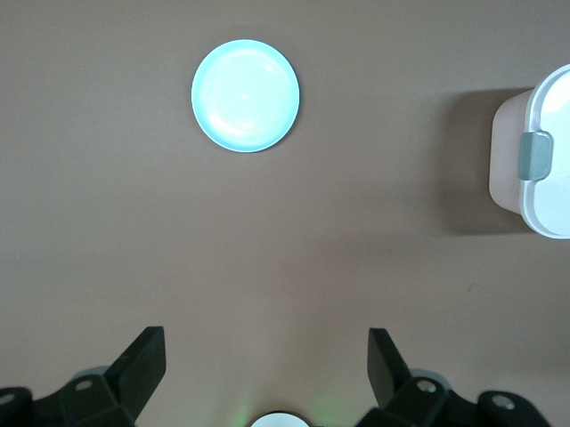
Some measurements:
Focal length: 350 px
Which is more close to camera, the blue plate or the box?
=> the box
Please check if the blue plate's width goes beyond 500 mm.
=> no
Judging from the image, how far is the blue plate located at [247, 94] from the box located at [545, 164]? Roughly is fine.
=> 464 mm
